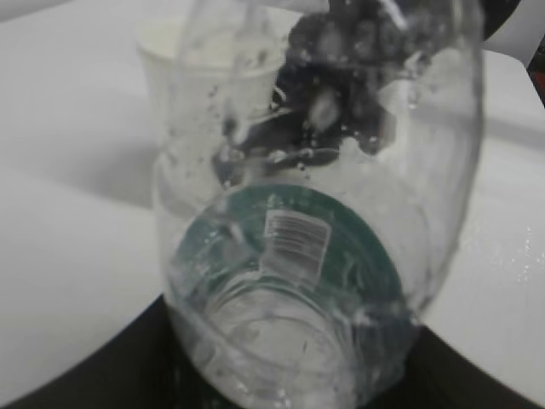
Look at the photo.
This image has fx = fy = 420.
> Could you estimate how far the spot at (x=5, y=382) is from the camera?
13.0 centimetres
